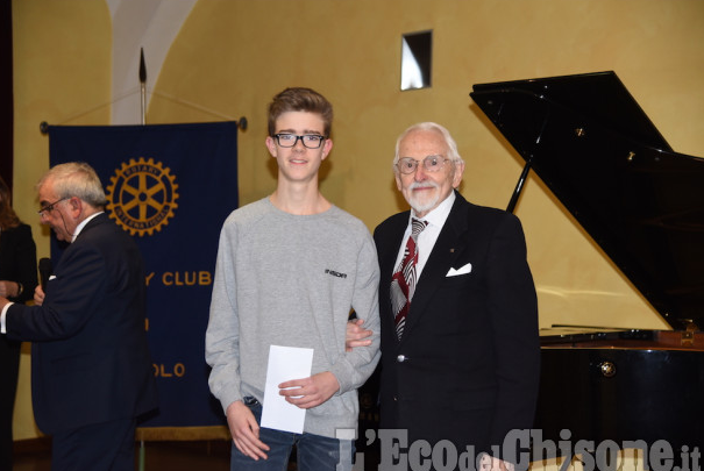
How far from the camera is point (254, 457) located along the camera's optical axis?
1.86 metres

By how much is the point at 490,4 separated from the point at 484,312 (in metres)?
2.93

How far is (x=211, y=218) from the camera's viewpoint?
476cm

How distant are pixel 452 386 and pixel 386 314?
11.1 inches

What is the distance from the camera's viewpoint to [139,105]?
5996mm

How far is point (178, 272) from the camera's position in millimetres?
4747

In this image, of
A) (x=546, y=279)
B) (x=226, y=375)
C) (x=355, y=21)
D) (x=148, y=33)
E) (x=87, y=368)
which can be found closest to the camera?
(x=226, y=375)

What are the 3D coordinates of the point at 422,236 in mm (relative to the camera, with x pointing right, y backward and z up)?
(208, -2150, -3)

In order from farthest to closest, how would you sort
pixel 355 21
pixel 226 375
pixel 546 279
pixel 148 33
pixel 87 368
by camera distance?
pixel 148 33, pixel 355 21, pixel 546 279, pixel 87 368, pixel 226 375

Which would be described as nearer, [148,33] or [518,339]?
[518,339]

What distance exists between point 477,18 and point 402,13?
56 cm

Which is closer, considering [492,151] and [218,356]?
[218,356]

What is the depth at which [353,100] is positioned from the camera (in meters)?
5.00

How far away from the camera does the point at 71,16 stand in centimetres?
572

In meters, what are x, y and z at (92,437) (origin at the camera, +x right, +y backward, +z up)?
(-0.98, -2.76, -0.76)

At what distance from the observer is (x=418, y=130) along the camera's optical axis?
218 centimetres

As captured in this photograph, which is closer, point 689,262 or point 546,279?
point 689,262

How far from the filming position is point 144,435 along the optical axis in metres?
5.12

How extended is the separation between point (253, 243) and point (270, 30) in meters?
3.81

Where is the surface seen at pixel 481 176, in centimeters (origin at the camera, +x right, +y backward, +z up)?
(78, -443, 36)

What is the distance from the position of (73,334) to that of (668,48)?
126 inches

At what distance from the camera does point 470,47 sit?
177 inches

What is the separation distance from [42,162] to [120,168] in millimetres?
1046
